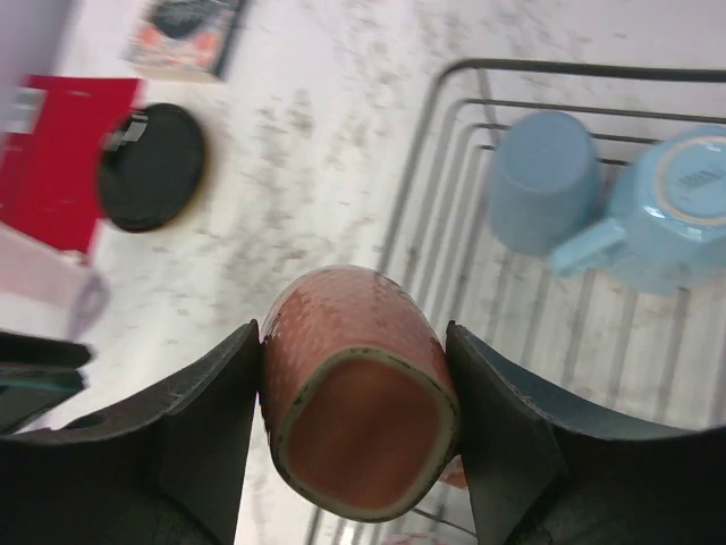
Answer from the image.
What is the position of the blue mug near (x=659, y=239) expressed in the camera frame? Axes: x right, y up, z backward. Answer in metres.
(0.156, 0.018, -0.229)
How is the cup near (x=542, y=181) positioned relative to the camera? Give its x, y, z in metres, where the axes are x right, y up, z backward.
(0.103, 0.052, -0.250)
